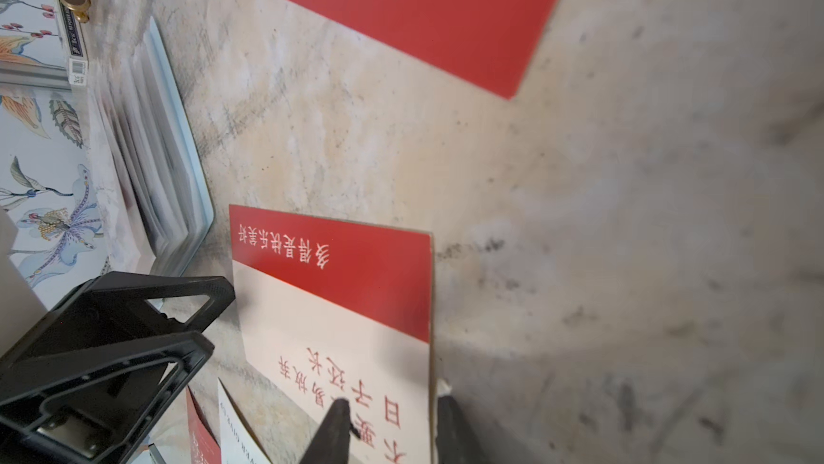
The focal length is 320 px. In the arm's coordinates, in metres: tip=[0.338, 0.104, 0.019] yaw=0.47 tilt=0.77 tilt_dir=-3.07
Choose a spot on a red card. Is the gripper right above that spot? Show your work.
Red card: pixel (462, 15)
Going straight down, the gripper lands at: (417, 403)
Error right in the image ≈ 0.012 m
Error up in the image ≈ 0.101 m
Image right, in the arm's axes = (cos(yaw), sin(yaw)) = (cos(0.47), sin(0.47)) = (0.892, 0.453)
Image up, in the arm's axes = (-sin(yaw), cos(yaw)) = (-0.453, 0.892)
Move = error right · image right + error up · image up = 0.012 · (0.892, 0.453) + 0.101 · (-0.453, 0.892) = (-0.035, 0.096) m
Target = tip + move = (0.338, 0.104) + (-0.035, 0.096) = (0.303, 0.200) m
Length of the move = √((-0.035)² + 0.096²) = 0.102 m
Lined up (within 0.02 m)? 0.102 ≥ 0.02, so no
